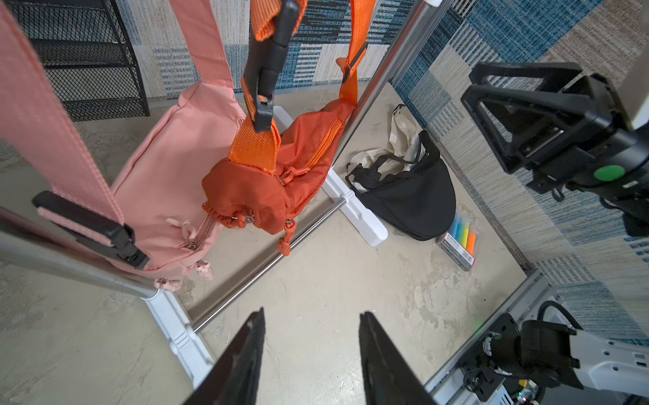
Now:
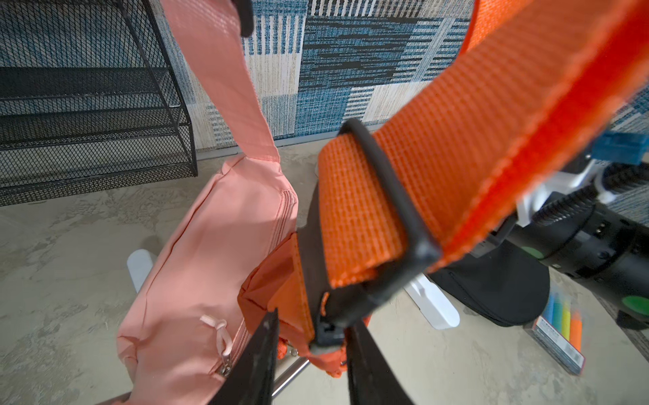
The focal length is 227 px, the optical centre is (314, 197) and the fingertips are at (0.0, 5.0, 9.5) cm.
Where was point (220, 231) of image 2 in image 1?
[178, 157]
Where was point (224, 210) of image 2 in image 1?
[182, 139]
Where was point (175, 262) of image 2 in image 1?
[137, 178]
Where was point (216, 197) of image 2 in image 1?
[174, 126]
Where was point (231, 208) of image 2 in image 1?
[189, 138]
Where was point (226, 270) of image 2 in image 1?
[185, 189]
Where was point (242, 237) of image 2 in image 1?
[200, 160]
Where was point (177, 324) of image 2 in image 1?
[146, 228]
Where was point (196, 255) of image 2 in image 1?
[157, 177]
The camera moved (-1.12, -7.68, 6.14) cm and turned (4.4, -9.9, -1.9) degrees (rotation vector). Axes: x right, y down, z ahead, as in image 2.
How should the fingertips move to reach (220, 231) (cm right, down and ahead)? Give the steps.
Same point in image 1: (178, 157)
Lens distortion: small, but non-square pixels can throw off triangulation
Estimated depth ≈ 29.0 cm
Right of the camera ≈ -12.0 cm
Down from the camera ≈ 4.1 cm
Offset = (right, down, depth) - fingertips = (-12.0, 4.1, 29.0) - (0.0, 5.0, 9.5) = (-12.0, -0.9, 19.5) cm
Would the fingertips close on that exact spot? no
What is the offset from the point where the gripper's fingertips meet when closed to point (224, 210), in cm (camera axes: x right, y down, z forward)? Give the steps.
Same point in image 1: (182, 139)
Lens distortion: small, but non-square pixels can throw off triangulation
Estimated depth ≈ 29.8 cm
Right of the camera = (x - centre x) * depth / focal length = (224 - 314) * 29.8 / 227 = -11.8 cm
Down from the camera = (y - centre y) * depth / focal length = (210 - 197) * 29.8 / 227 = 1.7 cm
Offset = (right, down, depth) - fingertips = (-11.8, 1.7, 29.8) - (0.0, 5.0, 9.5) = (-11.8, -3.3, 20.3) cm
Would the fingertips close on that exact spot? no
